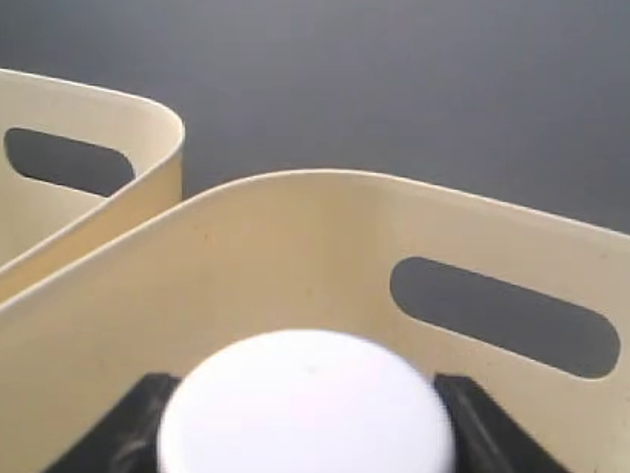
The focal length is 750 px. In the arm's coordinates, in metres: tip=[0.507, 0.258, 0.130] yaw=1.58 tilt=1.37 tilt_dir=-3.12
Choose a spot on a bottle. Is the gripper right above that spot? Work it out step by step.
Bottle: pixel (306, 470)
Where the gripper would land: (309, 426)
Gap right in the picture ≈ 0.000 m
Gap up in the picture ≈ -0.024 m
Picture right, in the arm's axes = (cos(yaw), sin(yaw)) = (cos(1.58), sin(1.58)) = (-0.009, 1.000)
Picture up, in the arm's axes = (-sin(yaw), cos(yaw)) = (-1.000, -0.009)
Move = gap right × picture right + gap up × picture up = 0.000 × (-0.009, 1.000) + (-0.024) × (-1.000, -0.009) = (0.024, 0.000) m
Target = tip + move = (0.507, 0.258) + (0.024, 0.000) = (0.531, 0.258) m
Length of the move = √(0.024² + 0.000²) = 0.024 m
Lined up (within 0.02 m)? 0.024 ≥ 0.02, so no
